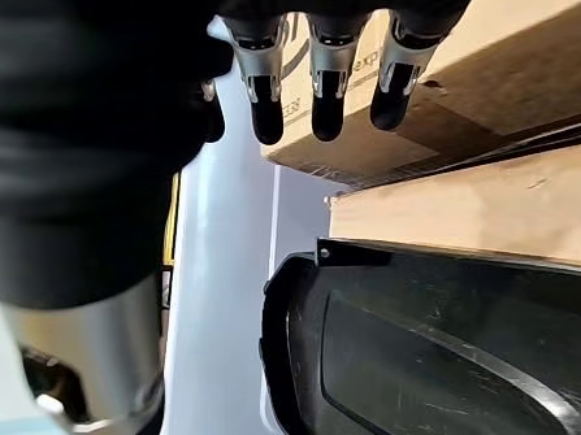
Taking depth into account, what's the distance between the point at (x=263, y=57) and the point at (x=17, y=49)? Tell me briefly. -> It's about 3.6 inches.
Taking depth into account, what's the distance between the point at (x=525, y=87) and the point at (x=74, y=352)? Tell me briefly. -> It's about 7.8 inches.
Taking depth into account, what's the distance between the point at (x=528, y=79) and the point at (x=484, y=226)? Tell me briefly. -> It's about 2.8 inches.
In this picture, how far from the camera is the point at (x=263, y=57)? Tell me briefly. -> It's 5.0 inches away.
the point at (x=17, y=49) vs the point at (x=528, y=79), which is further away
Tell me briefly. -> The point at (x=528, y=79).
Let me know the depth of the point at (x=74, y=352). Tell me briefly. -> Approximately 2.7 inches.
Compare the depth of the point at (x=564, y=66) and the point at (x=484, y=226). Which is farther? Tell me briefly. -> Farther: the point at (x=484, y=226)
